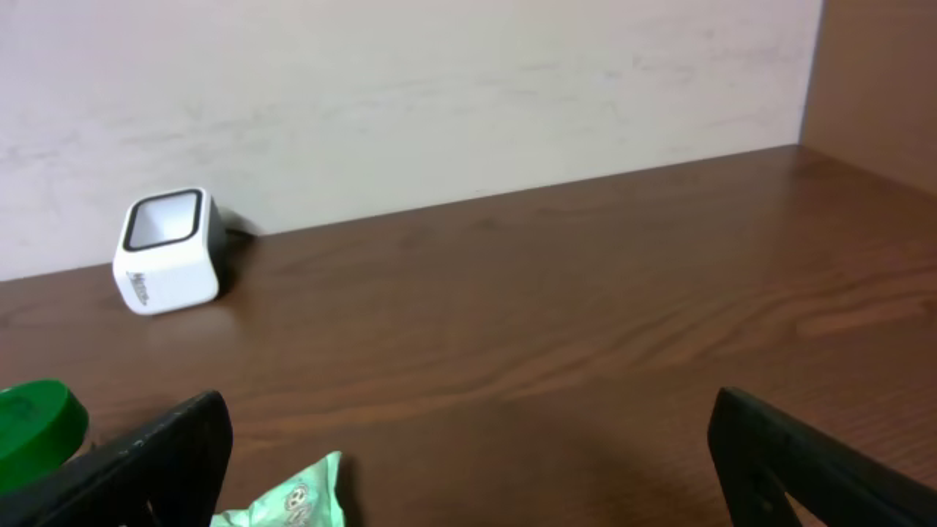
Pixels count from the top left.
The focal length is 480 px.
Operator: Imagine someone sliding the green ribbed lid at x=44, y=416 over to the pale green pouch at x=300, y=504. Right or left, in the image?
Robot: right
Operator: In the displayed image, does the green ribbed lid at x=44, y=416 lie down or up relative to the pale green pouch at x=300, y=504?
Robot: up
Operator: fingertips past the green ribbed lid at x=44, y=416 after moving the gripper 5 centimeters forward?
Robot: no
Operator: Does moving the gripper forward 20 centimeters result in the fingertips passing the pale green pouch at x=300, y=504?
Robot: yes
